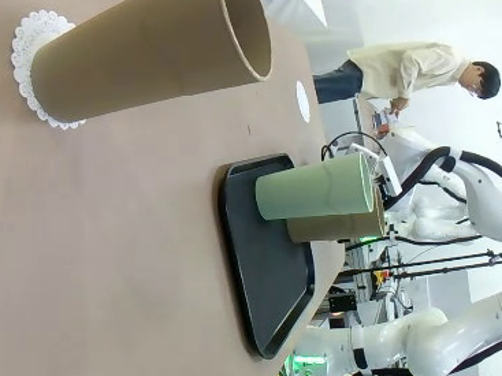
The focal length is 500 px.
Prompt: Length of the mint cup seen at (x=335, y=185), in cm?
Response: The longest measurement of the mint cup seen at (x=335, y=185) is around 16.1cm.

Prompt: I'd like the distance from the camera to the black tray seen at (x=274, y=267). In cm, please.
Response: The black tray seen at (x=274, y=267) lies at roughly 73.7cm from the camera.

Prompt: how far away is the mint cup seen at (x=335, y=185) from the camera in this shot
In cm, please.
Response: The z-distance from the camera to the mint cup seen at (x=335, y=185) is 65.4cm.

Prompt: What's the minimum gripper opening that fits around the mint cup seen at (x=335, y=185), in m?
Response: The true width of the mint cup seen at (x=335, y=185) is 0.072m.

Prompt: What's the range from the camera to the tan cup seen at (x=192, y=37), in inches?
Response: Along the camera's viewing axis, the tan cup seen at (x=192, y=37) is 10.4in out.

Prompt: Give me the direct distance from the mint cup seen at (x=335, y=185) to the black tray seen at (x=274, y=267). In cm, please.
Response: The distance from the mint cup seen at (x=335, y=185) to the black tray seen at (x=274, y=267) is 16.1cm.

